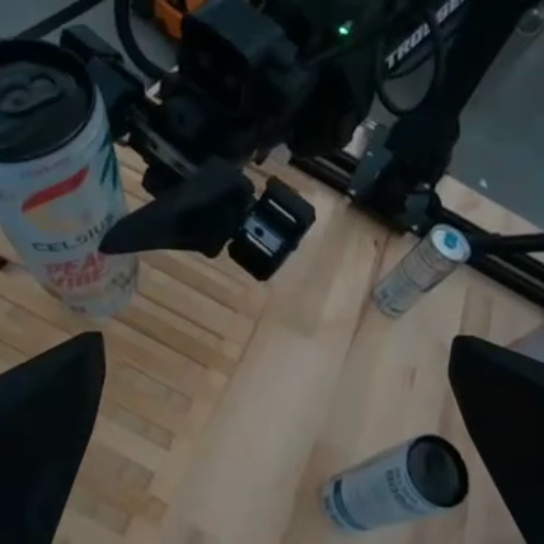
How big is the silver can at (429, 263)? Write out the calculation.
Real size ≈ 14.3 cm
Edges: (382, 311), (460, 233)
Size in the image = √((460 - 382)² + (311 - 233)²) = 110 px
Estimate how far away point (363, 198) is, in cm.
74.7
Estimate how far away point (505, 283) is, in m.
0.765
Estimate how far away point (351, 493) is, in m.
0.445
